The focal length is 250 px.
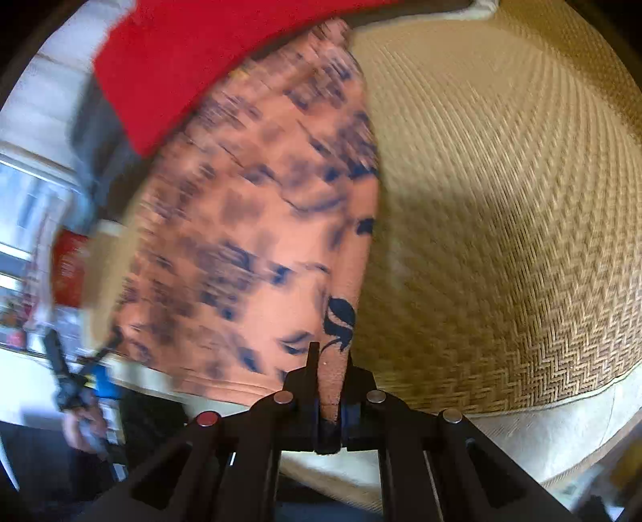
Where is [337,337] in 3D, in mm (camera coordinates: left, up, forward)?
(-7, -27, 104)

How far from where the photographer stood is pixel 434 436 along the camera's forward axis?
0.061m

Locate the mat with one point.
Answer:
(502, 201)

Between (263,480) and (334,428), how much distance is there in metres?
0.043

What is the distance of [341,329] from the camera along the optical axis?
0.346 feet

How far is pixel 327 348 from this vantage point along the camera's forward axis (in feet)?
0.337

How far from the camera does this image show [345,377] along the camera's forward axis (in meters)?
0.096

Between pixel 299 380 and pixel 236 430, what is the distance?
0.035 metres

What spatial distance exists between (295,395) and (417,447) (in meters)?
0.050

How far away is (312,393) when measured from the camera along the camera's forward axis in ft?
0.288

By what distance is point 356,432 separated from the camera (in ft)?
0.227

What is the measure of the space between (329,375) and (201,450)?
0.194 feet

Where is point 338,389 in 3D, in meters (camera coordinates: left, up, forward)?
(-0.007, -0.047, 0.091)

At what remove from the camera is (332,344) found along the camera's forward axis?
10.3 cm

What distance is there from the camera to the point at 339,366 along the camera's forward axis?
9.7 cm
